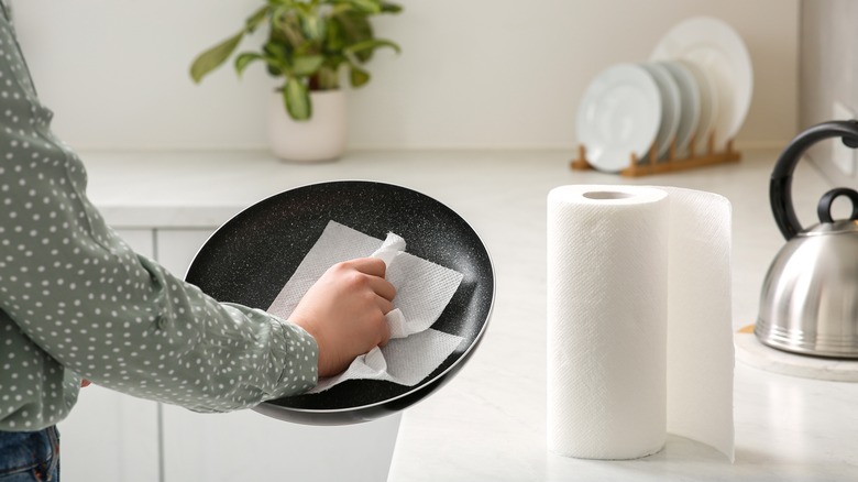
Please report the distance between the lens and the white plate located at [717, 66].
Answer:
2.78 m
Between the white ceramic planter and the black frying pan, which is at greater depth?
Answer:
The white ceramic planter
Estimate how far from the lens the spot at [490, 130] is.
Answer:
2.98 m
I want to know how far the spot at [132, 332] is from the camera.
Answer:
1.35 m
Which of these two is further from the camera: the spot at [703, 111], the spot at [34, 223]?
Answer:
The spot at [703, 111]
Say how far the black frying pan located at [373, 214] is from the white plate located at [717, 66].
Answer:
1.30 m
